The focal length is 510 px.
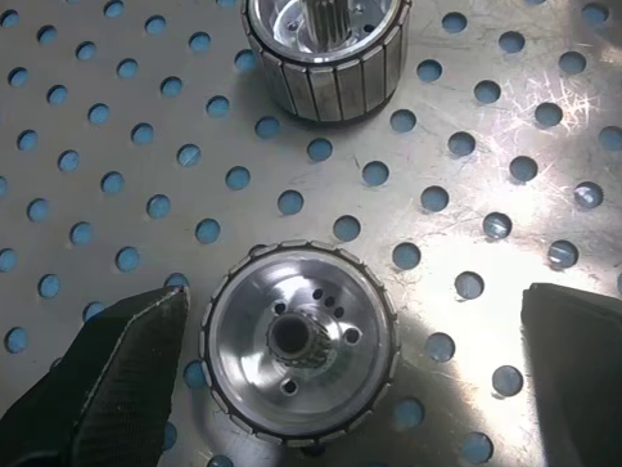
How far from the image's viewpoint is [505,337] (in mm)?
106

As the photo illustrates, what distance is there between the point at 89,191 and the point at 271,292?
0.211 ft

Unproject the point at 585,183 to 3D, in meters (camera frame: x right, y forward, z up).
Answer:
(0.061, 0.113, 0.011)

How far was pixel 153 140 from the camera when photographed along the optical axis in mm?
133

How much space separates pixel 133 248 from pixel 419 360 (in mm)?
73

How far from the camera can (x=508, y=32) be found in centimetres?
12.8

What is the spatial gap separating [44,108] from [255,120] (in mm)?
62

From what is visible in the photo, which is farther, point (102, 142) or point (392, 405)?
point (102, 142)

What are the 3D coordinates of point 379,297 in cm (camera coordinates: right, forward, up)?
(1.3, 9.4, -1.2)

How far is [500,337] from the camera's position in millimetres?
106

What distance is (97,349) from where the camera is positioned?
72mm

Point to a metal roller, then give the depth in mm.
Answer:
(298, 360), 90 mm

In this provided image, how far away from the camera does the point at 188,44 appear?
141 mm

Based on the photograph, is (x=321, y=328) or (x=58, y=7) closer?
(x=321, y=328)

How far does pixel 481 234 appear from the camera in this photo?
0.373 feet

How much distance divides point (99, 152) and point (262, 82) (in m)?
0.047

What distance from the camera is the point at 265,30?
11.0 cm

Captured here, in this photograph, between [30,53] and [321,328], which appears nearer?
[321,328]
